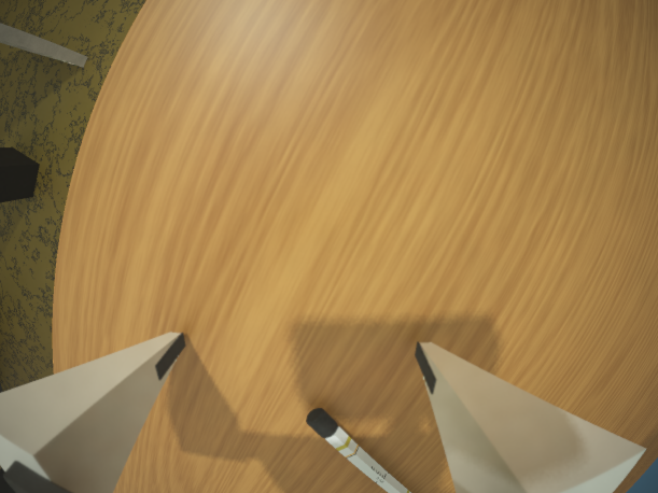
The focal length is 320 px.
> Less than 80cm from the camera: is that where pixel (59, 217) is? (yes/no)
No.
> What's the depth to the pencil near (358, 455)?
11.2cm.
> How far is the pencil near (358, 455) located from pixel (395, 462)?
2.7cm.
